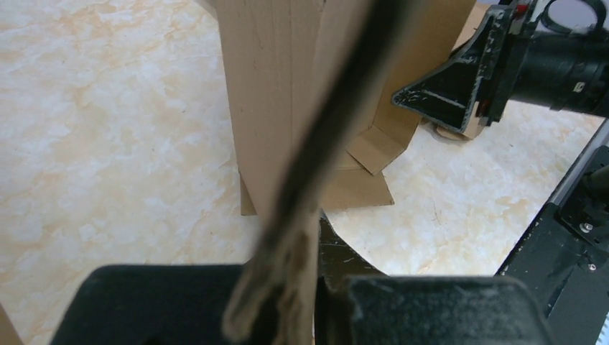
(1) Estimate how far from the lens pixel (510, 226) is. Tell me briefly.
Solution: Depth: 405 millimetres.
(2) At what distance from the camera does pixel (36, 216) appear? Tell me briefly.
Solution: About 304 millimetres.
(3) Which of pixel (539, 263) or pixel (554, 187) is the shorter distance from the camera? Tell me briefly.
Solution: Looks like pixel (539, 263).
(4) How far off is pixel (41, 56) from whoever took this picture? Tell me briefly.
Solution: About 392 millimetres.
